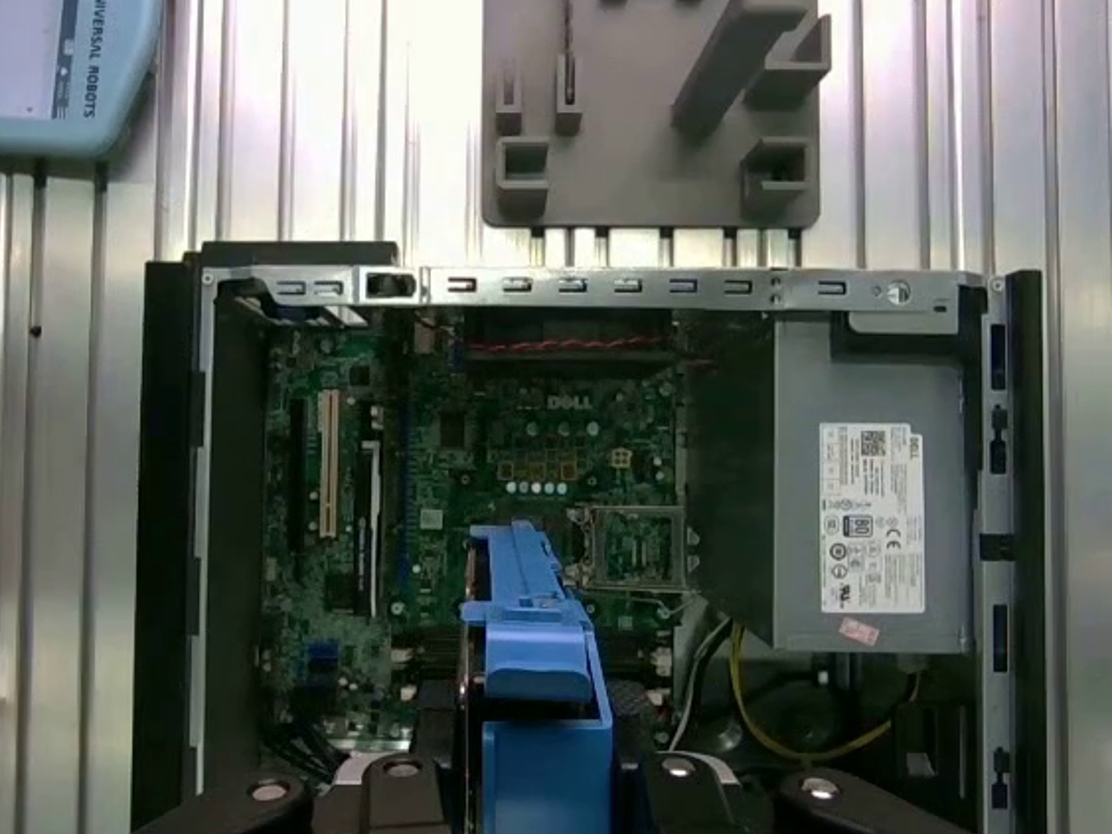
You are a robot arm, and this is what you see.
the white sticker at (872, 463) or the small chip at (429, 518) nearer camera ... white sticker
the white sticker at (872, 463) maximum length (inches) ... 3
